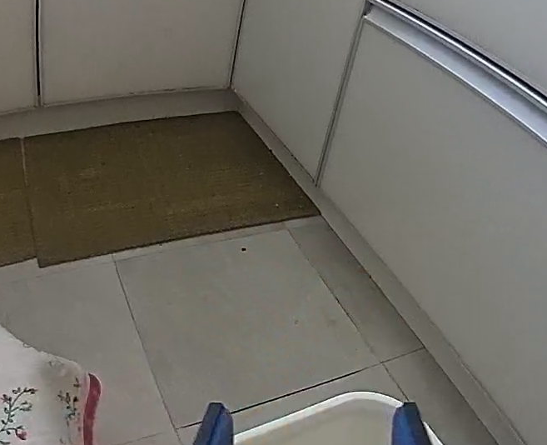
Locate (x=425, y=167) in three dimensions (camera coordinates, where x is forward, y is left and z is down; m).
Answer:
(0.596, -0.181, -0.069)

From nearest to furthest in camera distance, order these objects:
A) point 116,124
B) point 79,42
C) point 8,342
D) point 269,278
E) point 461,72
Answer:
1. point 8,342
2. point 461,72
3. point 269,278
4. point 79,42
5. point 116,124

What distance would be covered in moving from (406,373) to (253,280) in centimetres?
26.2

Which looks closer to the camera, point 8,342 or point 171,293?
point 8,342

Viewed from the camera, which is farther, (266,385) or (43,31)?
(43,31)

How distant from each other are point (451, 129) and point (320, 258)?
34.7 centimetres

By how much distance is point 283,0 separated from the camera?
2.755 feet

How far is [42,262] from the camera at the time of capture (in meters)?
0.72

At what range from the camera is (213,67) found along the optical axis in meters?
1.04

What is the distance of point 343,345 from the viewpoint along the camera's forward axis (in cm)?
69.2

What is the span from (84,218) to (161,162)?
0.691 feet

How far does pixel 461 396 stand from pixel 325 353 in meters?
0.20

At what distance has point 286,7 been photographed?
0.83 metres

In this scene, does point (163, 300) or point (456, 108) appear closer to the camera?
point (456, 108)

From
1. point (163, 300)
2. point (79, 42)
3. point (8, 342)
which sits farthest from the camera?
point (79, 42)

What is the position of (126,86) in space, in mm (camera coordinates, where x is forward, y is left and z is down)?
(980, 294, -277)

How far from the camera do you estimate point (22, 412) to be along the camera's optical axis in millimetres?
269

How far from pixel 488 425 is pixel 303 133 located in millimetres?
535

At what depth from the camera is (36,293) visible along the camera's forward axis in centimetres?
67.2

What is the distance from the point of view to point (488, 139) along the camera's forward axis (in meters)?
0.50

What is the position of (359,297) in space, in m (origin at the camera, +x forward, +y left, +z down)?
(0.775, -0.131, 0.113)

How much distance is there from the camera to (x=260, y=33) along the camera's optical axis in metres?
0.93

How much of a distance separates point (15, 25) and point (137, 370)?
64.3cm
